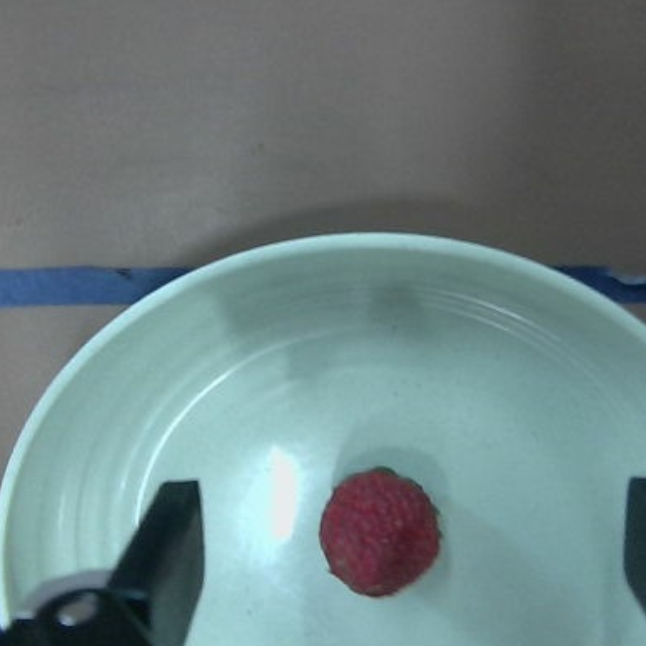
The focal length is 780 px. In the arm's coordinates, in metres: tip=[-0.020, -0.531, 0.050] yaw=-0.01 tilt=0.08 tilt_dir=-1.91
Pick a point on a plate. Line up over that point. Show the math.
Plate: at (297, 366)
Spot straight below the gripper: (409, 414)
Error right in the picture ≈ -0.028 m
Error up in the picture ≈ 0.014 m
Picture right, in the arm's axes = (cos(yaw), sin(yaw)) = (cos(-0.01), sin(-0.01)) = (1.000, -0.010)
Picture up, in the arm's axes = (-sin(yaw), cos(yaw)) = (0.010, 1.000)
Move = error right · picture right + error up · picture up = -0.028 · (1.000, -0.010) + 0.014 · (0.010, 1.000) = (-0.028, 0.014) m
Goal = tip + move = (-0.020, -0.531) + (-0.028, 0.014) = (-0.048, -0.517) m
Length of the move = √((-0.028)² + 0.014²) = 0.031 m
Lined up already (within 0.02 m)? 0.031 ≥ 0.02, so no
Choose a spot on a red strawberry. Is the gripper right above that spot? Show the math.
Red strawberry: at (379, 534)
Spot straight below the gripper: (409, 414)
Error right in the picture ≈ -0.008 m
Error up in the picture ≈ -0.027 m
Picture right, in the arm's axes = (cos(yaw), sin(yaw)) = (cos(-0.01), sin(-0.01)) = (1.000, -0.010)
Picture up, in the arm's axes = (-sin(yaw), cos(yaw)) = (0.010, 1.000)
Move = error right · picture right + error up · picture up = -0.008 · (1.000, -0.010) + (-0.027) · (0.010, 1.000) = (-0.008, -0.027) m
Goal = tip + move = (-0.020, -0.531) + (-0.008, -0.027) = (-0.028, -0.558) m
Length of the move = √((-0.008)² + (-0.027)²) = 0.028 m
Lined up (within 0.02 m)? 0.028 ≥ 0.02, so no
